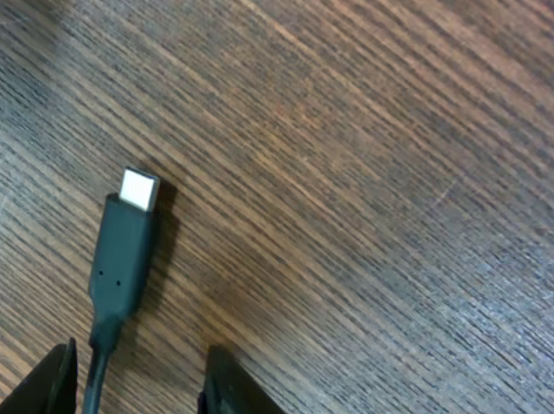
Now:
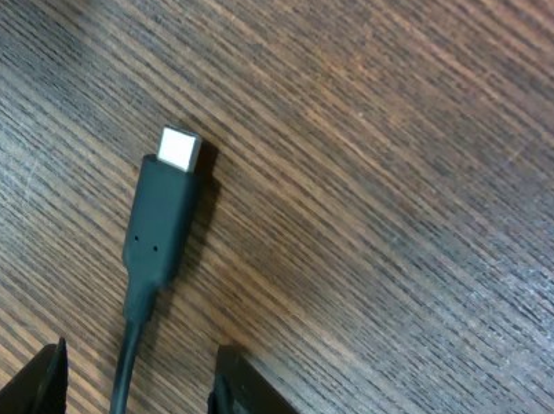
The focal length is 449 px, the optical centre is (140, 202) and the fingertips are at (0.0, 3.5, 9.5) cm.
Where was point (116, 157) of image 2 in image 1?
[82, 195]
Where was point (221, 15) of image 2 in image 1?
[176, 66]
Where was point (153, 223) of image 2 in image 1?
[116, 259]
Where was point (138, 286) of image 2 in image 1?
[102, 318]
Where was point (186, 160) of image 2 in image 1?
[146, 200]
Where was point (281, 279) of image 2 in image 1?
[239, 310]
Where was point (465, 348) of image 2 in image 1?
[408, 373]
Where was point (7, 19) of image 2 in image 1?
out of view
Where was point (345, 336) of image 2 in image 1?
[299, 363]
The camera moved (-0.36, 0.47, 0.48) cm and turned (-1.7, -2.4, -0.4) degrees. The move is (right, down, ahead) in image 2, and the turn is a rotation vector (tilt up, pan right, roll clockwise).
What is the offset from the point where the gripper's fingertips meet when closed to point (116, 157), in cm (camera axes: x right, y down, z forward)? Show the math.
Match in image 1: (82, 195)
Lens distortion: small
Corrected for the turn = (82, 195) rotated by (1.7, 2.4, 0.4) degrees = (101, 181)
Shift in y = 181 - 157 = 24 px
Pixels from centre = 181 - 202 = -21 px
Depth = (focal length * move down - pixels from centre * move ahead) / shift = (449 * 0.47 - (-21) * 0.48) / 24 = (211.03 - (-10.08)) / 24 = 221.11 / 24 = 9.2 cm
Right of the camera = (x - centre x) * depth / focal length = (116 - 140) * 9.2 / 449 = -0.5 cm
Down from the camera = (y - centre y) * depth / focal length = (157 - 202) * 9.2 / 449 = -0.9 cm
Offset = (right, down, depth) - fingertips = (-0.5, -0.9, 9.2) - (0.0, 3.5, 9.5) = (-0.5, -4.4, -0.3) cm
Between the fingers? no
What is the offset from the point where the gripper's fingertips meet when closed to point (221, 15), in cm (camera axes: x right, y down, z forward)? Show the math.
Match in image 1: (176, 66)
Lens distortion: small
Corrected for the turn = (176, 66) rotated by (1.7, 2.4, 0.4) degrees = (196, 51)
Shift in y = 51 - 15 = 36 px
Pixels from centre = 51 - 202 = -151 px
Depth = (focal length * move down - pixels from centre * move ahead) / shift = (449 * 0.47 - (-151) * 0.48) / 36 = (211.03 - (-72.48)) / 36 = 283.51 / 36 = 7.9 cm
Right of the camera = (x - centre x) * depth / focal length = (221 - 140) * 7.9 / 449 = 1.4 cm
Down from the camera = (y - centre y) * depth / focal length = (15 - 202) * 7.9 / 449 = -3.3 cm
Offset = (right, down, depth) - fingertips = (1.4, -3.3, 7.9) - (0.0, 3.5, 9.5) = (1.4, -6.8, -1.6) cm
Between the fingers? no
